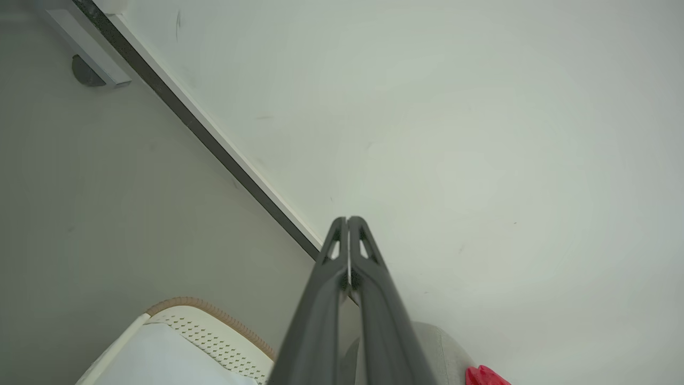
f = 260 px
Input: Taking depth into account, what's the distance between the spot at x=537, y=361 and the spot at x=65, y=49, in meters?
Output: 1.696 m
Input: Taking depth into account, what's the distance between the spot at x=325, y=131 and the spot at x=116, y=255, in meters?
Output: 0.482 m
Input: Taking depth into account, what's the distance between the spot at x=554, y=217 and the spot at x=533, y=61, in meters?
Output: 0.412 m
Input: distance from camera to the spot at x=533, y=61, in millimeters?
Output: 506 mm
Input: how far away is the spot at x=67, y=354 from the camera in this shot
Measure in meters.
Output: 0.325 m
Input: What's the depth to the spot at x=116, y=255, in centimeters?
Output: 42.6 cm
